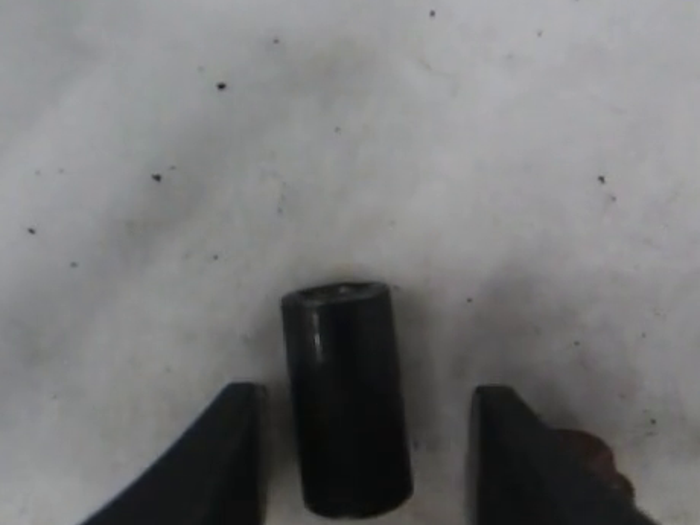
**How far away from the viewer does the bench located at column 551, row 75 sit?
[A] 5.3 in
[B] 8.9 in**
[A]

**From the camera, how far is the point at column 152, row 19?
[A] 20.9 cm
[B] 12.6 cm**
[B]

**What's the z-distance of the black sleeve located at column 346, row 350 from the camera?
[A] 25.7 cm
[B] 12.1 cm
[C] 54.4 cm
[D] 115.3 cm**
[B]

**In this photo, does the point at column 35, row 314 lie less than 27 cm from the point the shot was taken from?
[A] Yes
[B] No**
[A]

